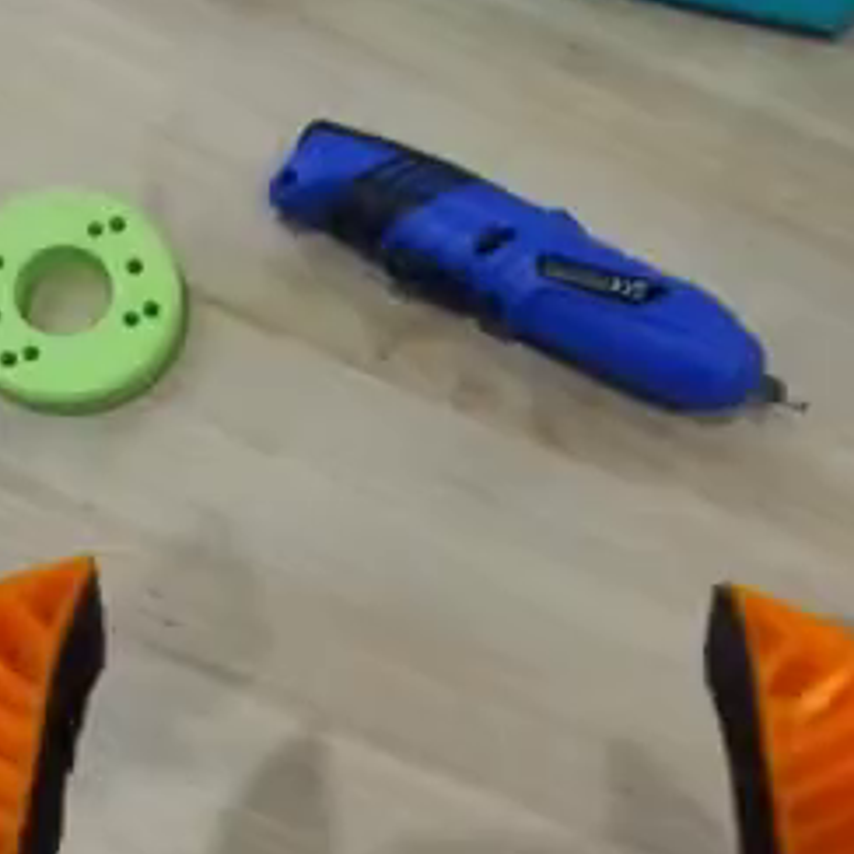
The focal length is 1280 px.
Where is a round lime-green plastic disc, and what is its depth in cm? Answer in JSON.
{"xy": [68, 295], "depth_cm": 50.8}
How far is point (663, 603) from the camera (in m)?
0.51
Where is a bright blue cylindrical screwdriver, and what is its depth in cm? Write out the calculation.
Pixel: (523, 260)
Edges: (287, 158), (781, 391)
Size in pixels = √((781 − 287)² + (391 − 158)²) = 546 px
Physical size ≈ 22.1 cm
Distance from the camera = focal length × physical size ÷ size in pixels = 1280 × 22.1 ÷ 546 = 51.8 cm
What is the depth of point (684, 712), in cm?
49.6
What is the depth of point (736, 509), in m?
0.52
